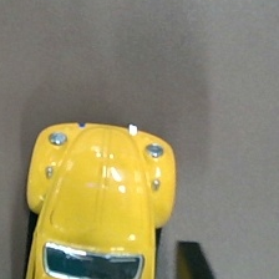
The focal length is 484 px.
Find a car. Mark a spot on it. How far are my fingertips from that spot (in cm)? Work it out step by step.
Where the fingertips would meet: at (63, 258), depth ≈ 16.4 cm
Car: at (57, 263), depth ≈ 13.3 cm
Ahead = object depth - fingertip depth = 13.3 - 16.4 = -3.1 cm
Right of the fingertips ≈ 0.0 cm
Down from the fingertips ≈ -1.0 cm
Total distance = √(ahead² + right² + down²) = √((-3.1)² + 0.0² + (-1.0)²) = 3.3 cm
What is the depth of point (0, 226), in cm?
17.4
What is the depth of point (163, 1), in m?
0.166
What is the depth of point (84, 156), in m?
0.139
